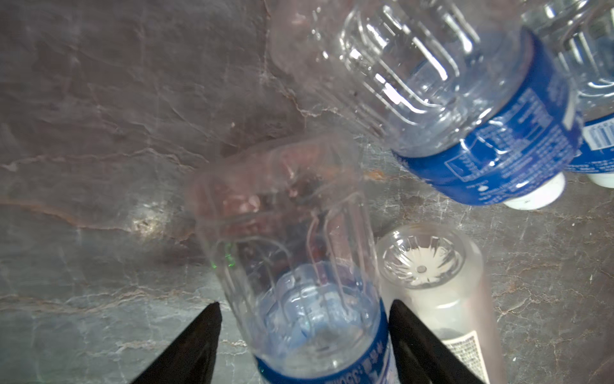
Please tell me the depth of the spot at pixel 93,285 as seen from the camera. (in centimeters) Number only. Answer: 10.4
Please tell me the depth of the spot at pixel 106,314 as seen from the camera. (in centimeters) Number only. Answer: 10.8
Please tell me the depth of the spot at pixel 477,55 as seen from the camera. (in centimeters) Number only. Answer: 6.6
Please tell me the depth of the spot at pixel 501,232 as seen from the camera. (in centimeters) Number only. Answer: 18.2
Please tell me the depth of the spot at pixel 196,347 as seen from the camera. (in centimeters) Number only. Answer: 7.3
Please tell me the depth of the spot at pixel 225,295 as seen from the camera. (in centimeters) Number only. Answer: 12.0
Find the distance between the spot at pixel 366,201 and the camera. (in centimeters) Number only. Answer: 13.7
